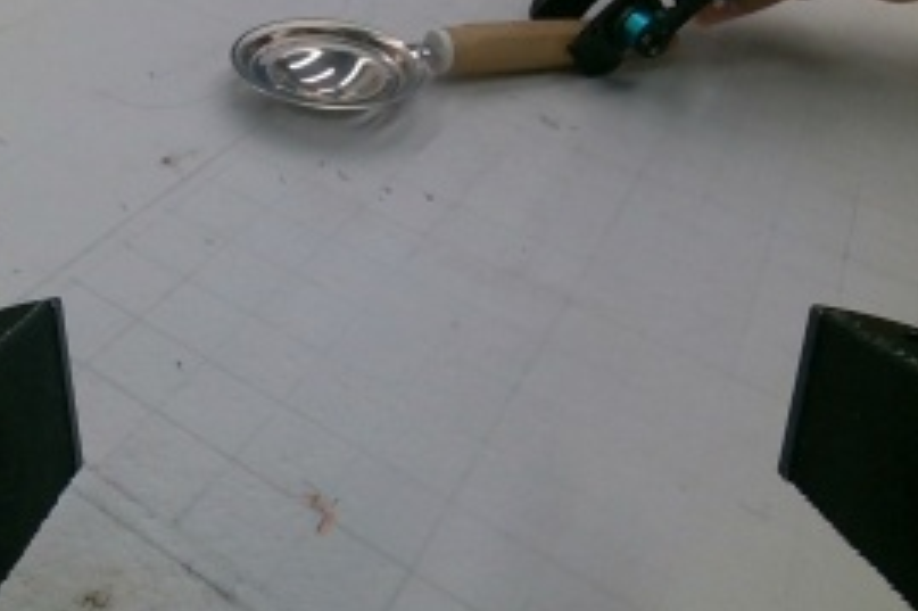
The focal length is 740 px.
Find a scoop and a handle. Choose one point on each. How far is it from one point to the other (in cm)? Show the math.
Scoop: pixel (322, 63), depth ~ 28.9 cm
Handle: pixel (479, 49), depth ~ 30.2 cm
Offset in the image plane ~ 6.4 cm
Depth offset = 30.2 - 28.9 = 1.3 cm
Distance = sqrt(offset in the image plane**2 + depth offset**2) = sqrt(6.4**2 + 1.3**2) = 6.5 cm
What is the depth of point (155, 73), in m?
0.29
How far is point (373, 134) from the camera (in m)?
0.27
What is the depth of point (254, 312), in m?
0.21
